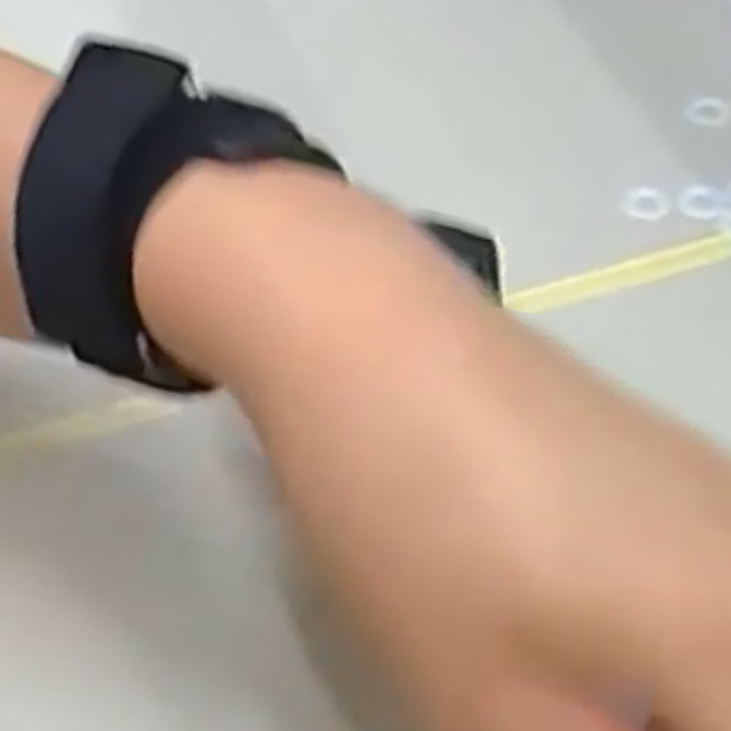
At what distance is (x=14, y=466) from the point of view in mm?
313

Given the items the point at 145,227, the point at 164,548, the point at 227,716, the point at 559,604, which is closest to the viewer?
the point at 559,604

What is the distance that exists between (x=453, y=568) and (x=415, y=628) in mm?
12

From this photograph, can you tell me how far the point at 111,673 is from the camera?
271mm

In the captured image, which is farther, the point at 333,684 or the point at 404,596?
the point at 333,684

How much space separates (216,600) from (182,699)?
0.025m

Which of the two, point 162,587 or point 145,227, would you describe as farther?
point 162,587

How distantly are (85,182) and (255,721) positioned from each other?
0.395 ft

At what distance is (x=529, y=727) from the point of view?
0.558 ft

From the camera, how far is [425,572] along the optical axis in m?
0.168

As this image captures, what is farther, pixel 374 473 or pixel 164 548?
pixel 164 548

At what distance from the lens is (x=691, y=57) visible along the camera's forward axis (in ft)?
1.327

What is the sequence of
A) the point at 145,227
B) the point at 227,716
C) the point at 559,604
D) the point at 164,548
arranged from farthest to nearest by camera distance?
the point at 164,548, the point at 227,716, the point at 145,227, the point at 559,604

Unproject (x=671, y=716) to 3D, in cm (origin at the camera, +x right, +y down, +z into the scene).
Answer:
(3.9, 4.5, 15.6)

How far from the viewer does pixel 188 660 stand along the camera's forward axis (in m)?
0.273

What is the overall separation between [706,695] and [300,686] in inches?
5.09

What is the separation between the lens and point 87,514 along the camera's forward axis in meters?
0.303

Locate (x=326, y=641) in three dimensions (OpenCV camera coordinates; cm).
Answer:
(-0.9, 6.1, 27.2)

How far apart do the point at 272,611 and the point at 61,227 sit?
0.365 ft

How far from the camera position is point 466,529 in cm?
16.4

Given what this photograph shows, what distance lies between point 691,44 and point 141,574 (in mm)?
249

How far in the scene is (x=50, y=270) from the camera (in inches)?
8.09

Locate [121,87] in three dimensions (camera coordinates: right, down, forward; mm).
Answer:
(-41, -46, 213)
